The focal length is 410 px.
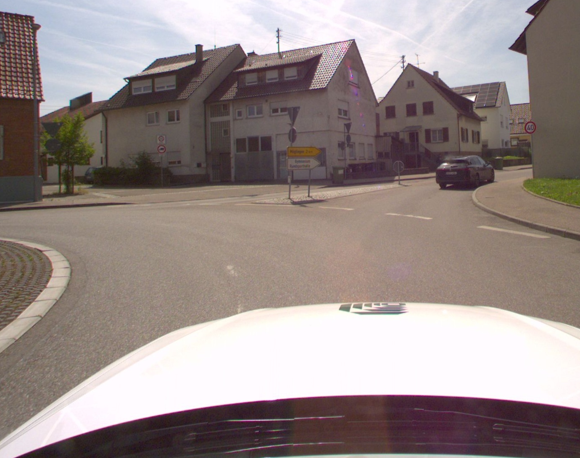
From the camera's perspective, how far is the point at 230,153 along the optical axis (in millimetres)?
32038

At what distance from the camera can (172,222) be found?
36.5ft

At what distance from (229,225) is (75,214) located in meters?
6.73

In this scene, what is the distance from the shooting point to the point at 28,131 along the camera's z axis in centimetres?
2088

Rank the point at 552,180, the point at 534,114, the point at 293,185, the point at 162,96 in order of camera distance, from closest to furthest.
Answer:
the point at 552,180 → the point at 534,114 → the point at 293,185 → the point at 162,96

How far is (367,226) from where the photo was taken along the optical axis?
9055 millimetres

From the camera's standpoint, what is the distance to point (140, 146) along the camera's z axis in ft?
112

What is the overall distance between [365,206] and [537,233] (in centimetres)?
605

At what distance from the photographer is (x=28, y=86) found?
21.1 metres

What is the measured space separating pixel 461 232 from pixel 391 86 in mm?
33560

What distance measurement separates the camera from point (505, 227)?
820 centimetres

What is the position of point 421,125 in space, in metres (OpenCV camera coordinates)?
(12.60, -9.65, 36.78)

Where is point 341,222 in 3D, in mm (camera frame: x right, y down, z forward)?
(1246, -137, 9702)

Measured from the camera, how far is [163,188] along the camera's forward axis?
95.8 feet

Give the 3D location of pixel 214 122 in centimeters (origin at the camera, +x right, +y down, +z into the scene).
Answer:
(-570, -825, 3254)

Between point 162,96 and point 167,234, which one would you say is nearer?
point 167,234

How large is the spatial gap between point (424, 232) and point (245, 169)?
24618 mm

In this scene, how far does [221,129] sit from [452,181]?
20510 mm

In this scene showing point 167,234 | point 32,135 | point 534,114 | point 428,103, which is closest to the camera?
point 167,234

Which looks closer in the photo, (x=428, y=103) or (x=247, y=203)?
(x=247, y=203)

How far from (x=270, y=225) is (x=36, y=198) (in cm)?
1574

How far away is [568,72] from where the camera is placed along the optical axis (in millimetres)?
15032

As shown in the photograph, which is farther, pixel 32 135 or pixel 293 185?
pixel 293 185
